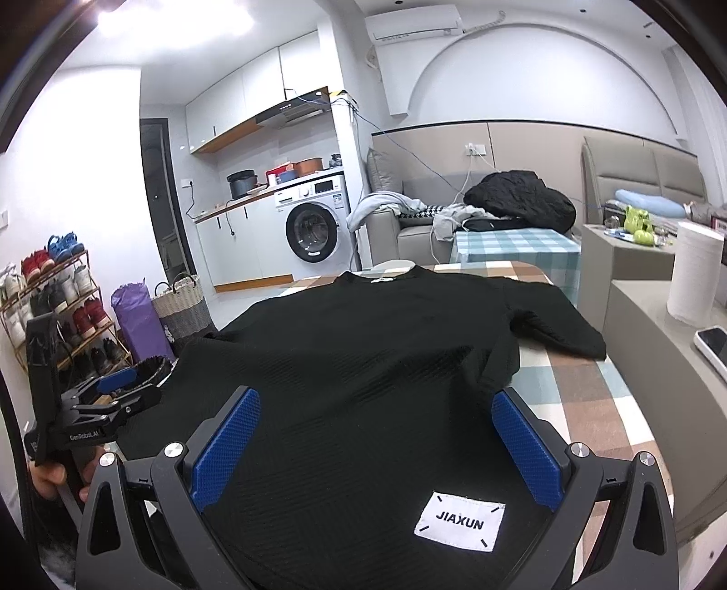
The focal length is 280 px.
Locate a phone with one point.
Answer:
(713, 344)

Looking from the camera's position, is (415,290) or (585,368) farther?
(415,290)

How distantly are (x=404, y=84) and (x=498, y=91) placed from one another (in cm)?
92.4

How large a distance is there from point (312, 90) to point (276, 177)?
0.924 meters

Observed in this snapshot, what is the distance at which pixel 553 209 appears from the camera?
150.3cm

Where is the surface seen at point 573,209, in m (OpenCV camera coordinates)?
(1.356, -0.722, 1.458)

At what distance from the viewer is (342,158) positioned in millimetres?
1975

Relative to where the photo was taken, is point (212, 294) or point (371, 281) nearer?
point (371, 281)

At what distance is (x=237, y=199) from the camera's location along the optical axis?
2.525 metres

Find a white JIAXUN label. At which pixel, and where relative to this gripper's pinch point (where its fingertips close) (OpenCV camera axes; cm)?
(459, 520), offset (5.6, 10.1, 1.6)

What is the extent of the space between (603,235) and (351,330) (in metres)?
0.864

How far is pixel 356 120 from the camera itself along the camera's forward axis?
187.6 cm

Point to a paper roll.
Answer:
[695, 272]

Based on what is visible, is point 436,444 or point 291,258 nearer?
point 436,444

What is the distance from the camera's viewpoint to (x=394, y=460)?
0.678 feet

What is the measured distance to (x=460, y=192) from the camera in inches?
90.39

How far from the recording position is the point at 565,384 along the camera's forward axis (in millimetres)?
255

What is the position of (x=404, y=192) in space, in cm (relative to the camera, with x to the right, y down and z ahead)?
(27.9, -115.8, 245.5)

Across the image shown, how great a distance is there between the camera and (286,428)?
249 millimetres

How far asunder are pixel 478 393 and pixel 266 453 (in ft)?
0.665

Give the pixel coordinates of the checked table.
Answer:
(586, 390)
